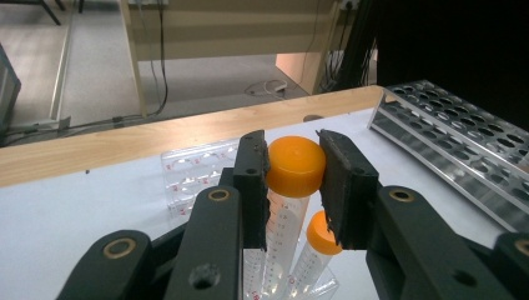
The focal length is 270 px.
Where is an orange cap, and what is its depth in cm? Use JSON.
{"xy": [295, 175], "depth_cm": 9.3}
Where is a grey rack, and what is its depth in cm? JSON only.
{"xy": [443, 136], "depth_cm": 36.4}
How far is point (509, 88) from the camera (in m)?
0.841
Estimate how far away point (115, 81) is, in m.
1.841
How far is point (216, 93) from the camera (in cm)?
185.7
